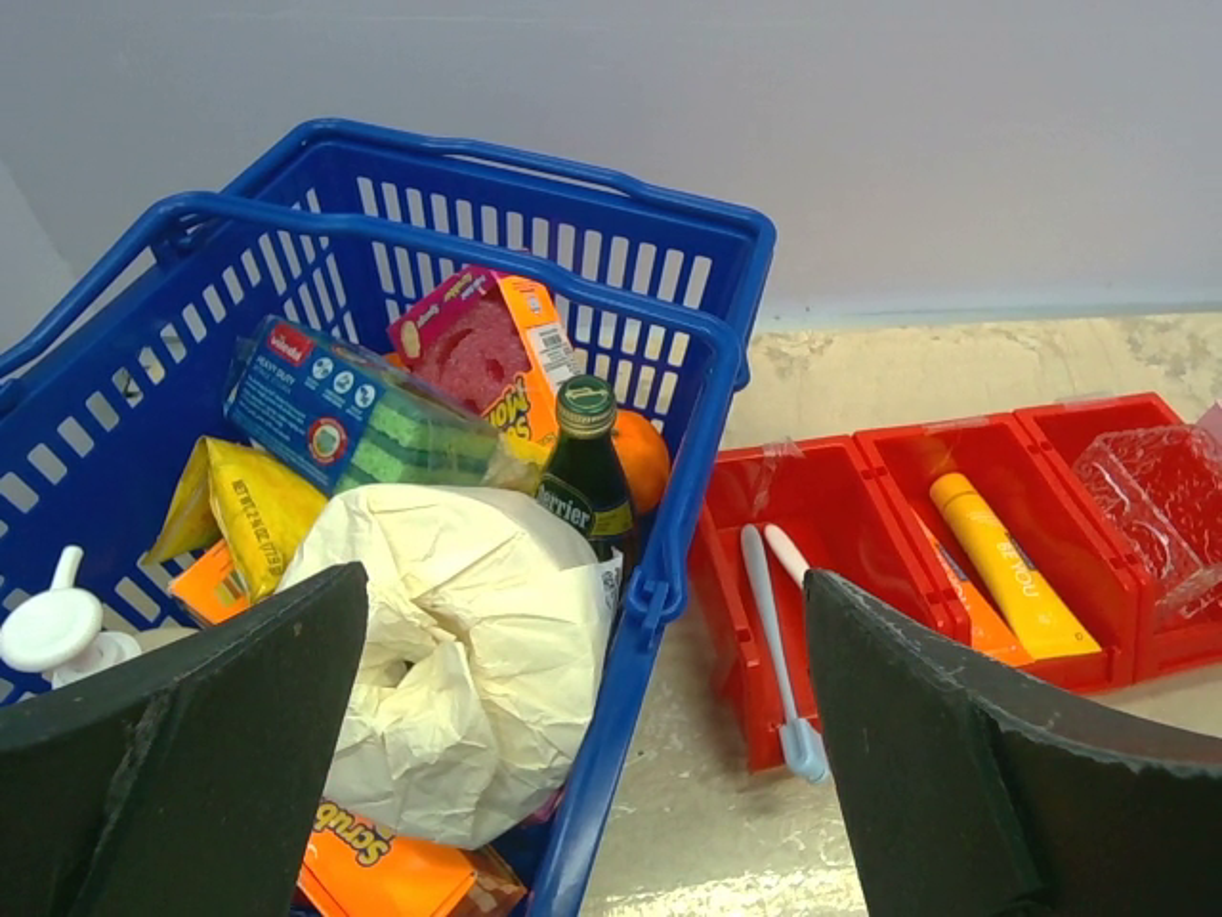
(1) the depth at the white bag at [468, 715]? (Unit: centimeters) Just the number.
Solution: 22
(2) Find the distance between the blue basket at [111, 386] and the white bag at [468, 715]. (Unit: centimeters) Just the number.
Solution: 25
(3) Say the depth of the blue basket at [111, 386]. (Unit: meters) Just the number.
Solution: 0.34
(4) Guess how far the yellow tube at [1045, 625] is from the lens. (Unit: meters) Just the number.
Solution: 0.44
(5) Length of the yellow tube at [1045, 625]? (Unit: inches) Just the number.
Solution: 6
